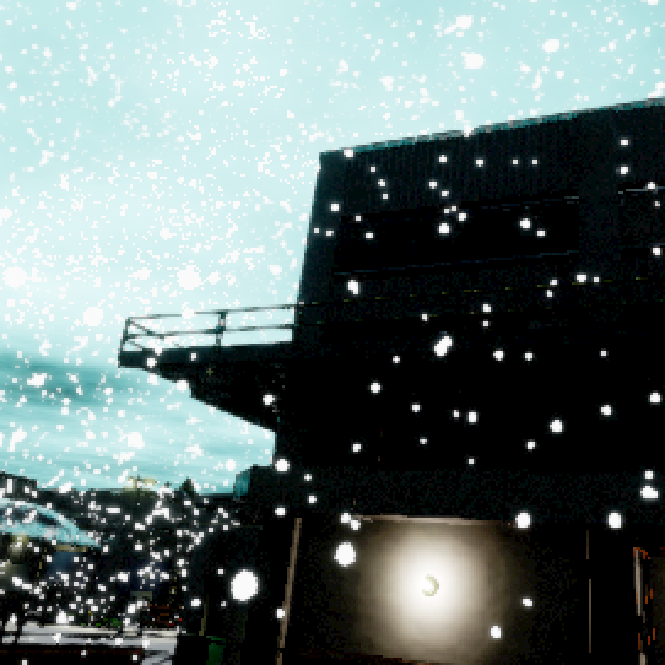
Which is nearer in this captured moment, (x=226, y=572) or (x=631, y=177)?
(x=631, y=177)

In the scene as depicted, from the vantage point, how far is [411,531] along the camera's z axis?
19.2 meters

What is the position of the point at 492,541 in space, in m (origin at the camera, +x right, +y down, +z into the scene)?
(3.62, 4.37, 18.19)

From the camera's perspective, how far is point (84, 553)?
7534 centimetres

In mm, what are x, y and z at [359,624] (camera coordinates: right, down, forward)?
(758, 6240, 19139)

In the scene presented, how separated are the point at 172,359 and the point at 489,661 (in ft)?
31.7

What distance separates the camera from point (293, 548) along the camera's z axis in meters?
20.3

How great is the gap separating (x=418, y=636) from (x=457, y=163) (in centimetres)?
1177

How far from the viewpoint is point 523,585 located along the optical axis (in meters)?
17.6

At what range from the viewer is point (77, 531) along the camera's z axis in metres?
75.0

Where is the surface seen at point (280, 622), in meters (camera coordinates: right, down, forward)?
(-1.01, 6.35, 19.86)

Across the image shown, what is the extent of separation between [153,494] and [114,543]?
8.79m

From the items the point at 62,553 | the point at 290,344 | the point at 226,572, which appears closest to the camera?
the point at 290,344

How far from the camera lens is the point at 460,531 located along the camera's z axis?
18.6 meters

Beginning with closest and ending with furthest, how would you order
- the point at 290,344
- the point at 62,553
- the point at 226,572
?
the point at 290,344, the point at 226,572, the point at 62,553

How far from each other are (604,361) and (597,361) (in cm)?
16

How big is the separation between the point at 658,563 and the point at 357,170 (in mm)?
13095

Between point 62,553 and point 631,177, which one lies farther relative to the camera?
point 62,553

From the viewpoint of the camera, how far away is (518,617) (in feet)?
57.3

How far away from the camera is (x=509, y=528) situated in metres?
18.1

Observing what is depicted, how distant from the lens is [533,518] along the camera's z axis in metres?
16.5

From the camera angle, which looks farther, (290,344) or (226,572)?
(226,572)

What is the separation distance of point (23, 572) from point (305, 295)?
202 ft
